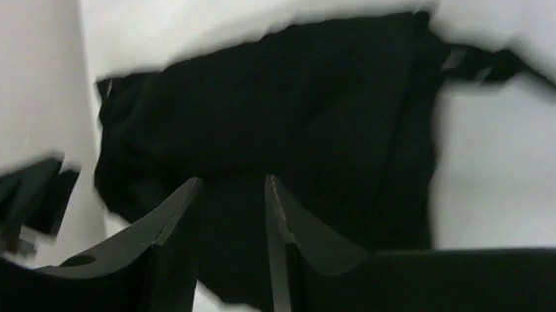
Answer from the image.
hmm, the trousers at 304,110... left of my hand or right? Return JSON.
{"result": "right"}

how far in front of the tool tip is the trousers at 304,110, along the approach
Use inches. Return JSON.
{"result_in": 3.7}

